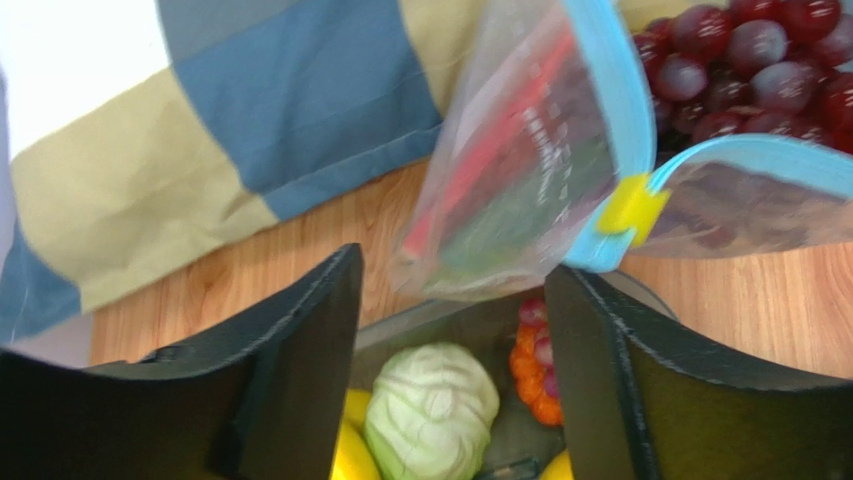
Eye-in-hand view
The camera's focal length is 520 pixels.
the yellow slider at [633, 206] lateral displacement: 0.037 meters to the right
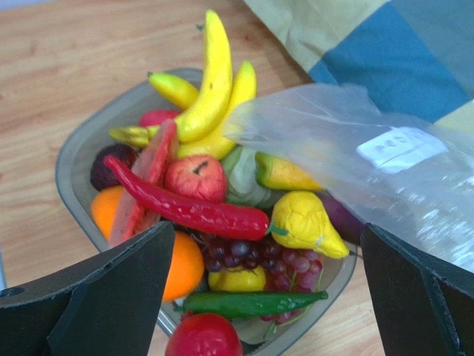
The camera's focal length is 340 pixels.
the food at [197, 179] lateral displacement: 0.073 meters to the left
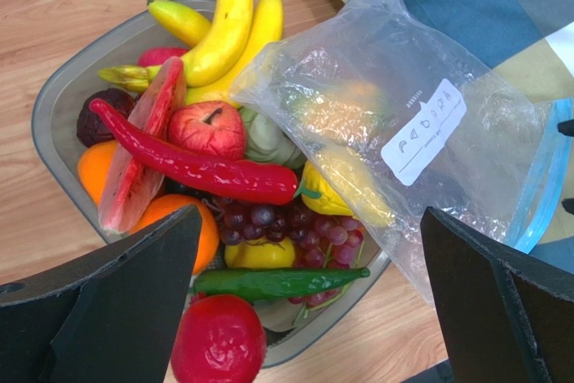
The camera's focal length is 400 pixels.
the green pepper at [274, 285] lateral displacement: 0.033 meters to the left
